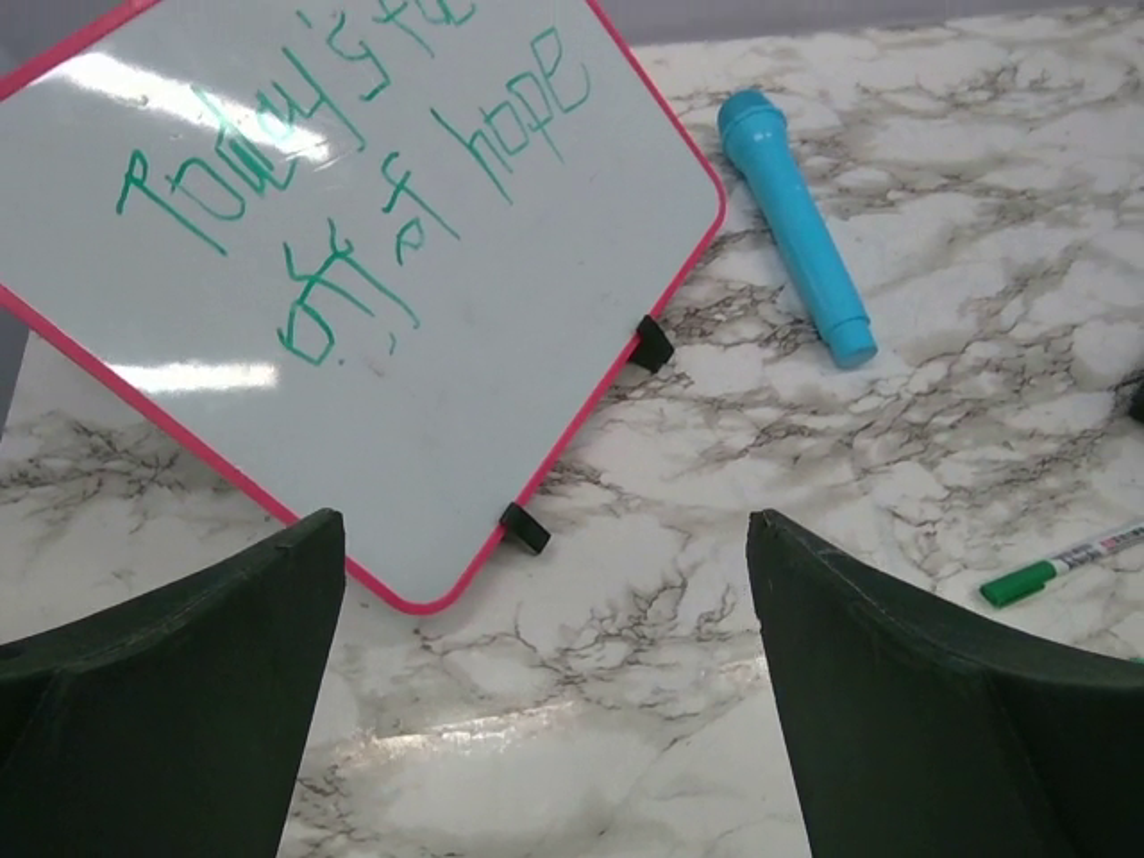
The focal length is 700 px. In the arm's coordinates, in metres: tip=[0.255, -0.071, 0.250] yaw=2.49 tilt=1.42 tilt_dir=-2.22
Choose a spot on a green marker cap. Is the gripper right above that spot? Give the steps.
Green marker cap: at (1019, 585)
Going straight down, the gripper lands at: (563, 716)
Offset right in the image: about 0.247 m
Offset up in the image: about 0.065 m
Image right, in the arm's axes = (cos(yaw), sin(yaw)) = (cos(2.49), sin(2.49)) = (-0.795, 0.606)
Image up, in the arm's axes = (-sin(yaw), cos(yaw)) = (-0.606, -0.795)
Move = offset right * image right + offset up * image up = 0.247 * (-0.795, 0.606) + 0.065 * (-0.606, -0.795) = (-0.236, 0.098) m
New position = tip + move = (0.255, -0.071) + (-0.236, 0.098) = (0.019, 0.027) m
Distance to move = sqrt((-0.236)^2 + 0.098^2) = 0.256 m
Lined up (within 0.02 m)? 0.256 >= 0.02, so no
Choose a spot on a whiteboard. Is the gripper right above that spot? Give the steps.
Whiteboard: at (363, 242)
Going straight down, the gripper lands at: (563, 716)
Offset right in the image: about -0.097 m
Offset up in the image: about 0.194 m
Image right, in the arm's axes = (cos(yaw), sin(yaw)) = (cos(2.49), sin(2.49)) = (-0.795, 0.606)
Image up, in the arm's axes = (-sin(yaw), cos(yaw)) = (-0.606, -0.795)
Move = offset right * image right + offset up * image up = -0.097 * (-0.795, 0.606) + 0.194 * (-0.606, -0.795) = (-0.040, -0.213) m
New position = tip + move = (0.255, -0.071) + (-0.040, -0.213) = (0.215, -0.284) m
Distance to move = sqrt((-0.040)^2 + (-0.213)^2) = 0.217 m
Lined up (within 0.02 m)? 0.217 >= 0.02, so no
